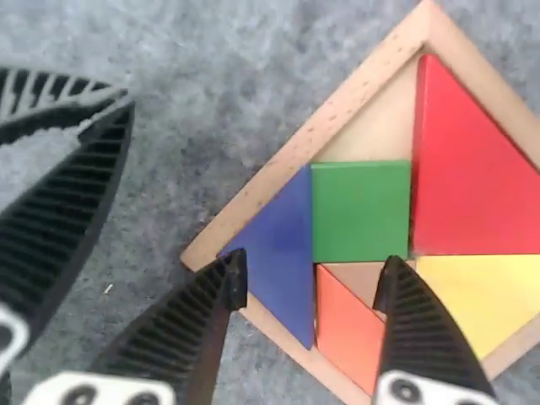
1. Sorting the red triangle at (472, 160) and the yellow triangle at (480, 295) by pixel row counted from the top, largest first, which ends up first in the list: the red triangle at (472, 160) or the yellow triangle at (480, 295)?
The yellow triangle
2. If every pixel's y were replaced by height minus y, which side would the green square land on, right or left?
Right
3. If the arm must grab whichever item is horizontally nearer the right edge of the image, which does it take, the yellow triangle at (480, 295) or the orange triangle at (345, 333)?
The yellow triangle
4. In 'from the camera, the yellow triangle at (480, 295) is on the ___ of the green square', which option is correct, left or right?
Right
